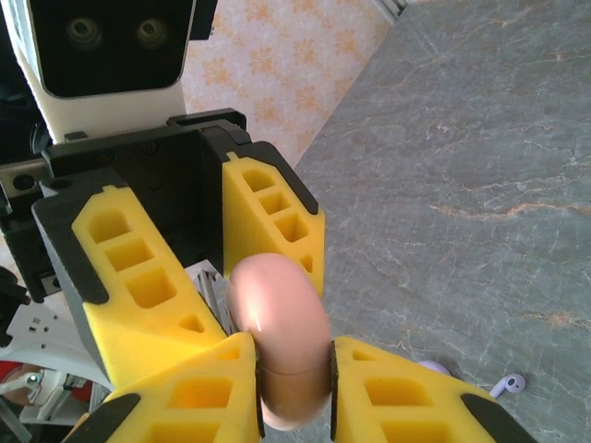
- which farther the surface at <555, 377> vs the surface at <80, 269>: the surface at <555, 377>
- the surface at <377, 107>-the surface at <161, 323> closer to camera: the surface at <161, 323>
- camera depth of the surface at <253, 338>: 8.7 cm
- nearer the camera, the surface at <454, 59> or the surface at <495, 149>: the surface at <495, 149>
- straight-line distance the surface at <495, 149> to the surface at <377, 107>: 25.7 cm
- the surface at <555, 377> distance from the surface at <80, 269>: 33.6 cm
